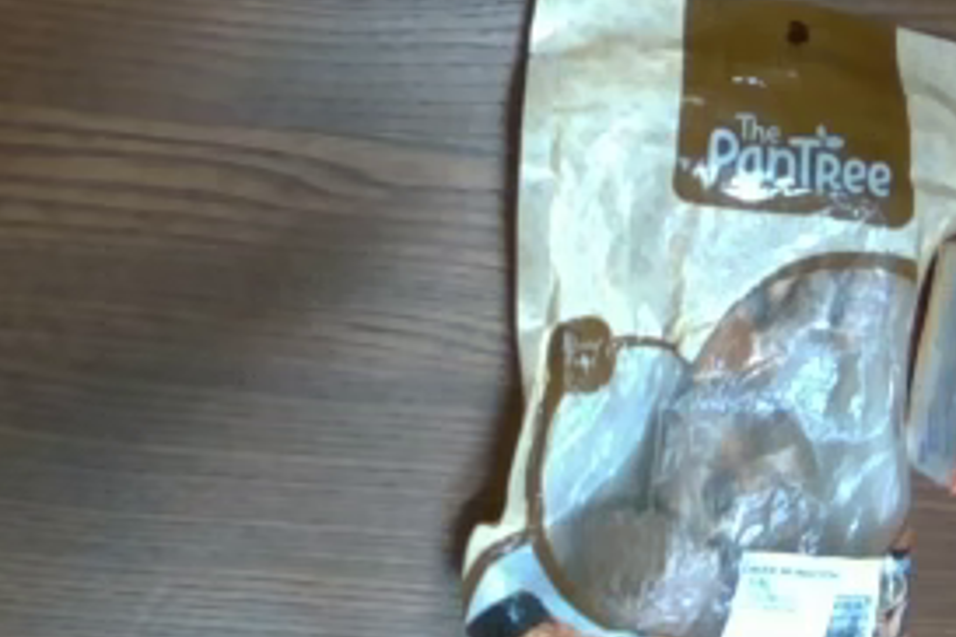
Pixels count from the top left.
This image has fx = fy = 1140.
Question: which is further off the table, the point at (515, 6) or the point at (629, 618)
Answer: the point at (629, 618)

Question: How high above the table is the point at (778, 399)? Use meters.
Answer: around 0.025 meters

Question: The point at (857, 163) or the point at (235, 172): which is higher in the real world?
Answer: the point at (857, 163)

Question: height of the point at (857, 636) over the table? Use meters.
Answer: around 0.031 meters

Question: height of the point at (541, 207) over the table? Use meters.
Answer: around 0.016 meters

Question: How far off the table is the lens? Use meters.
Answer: around 0.335 meters

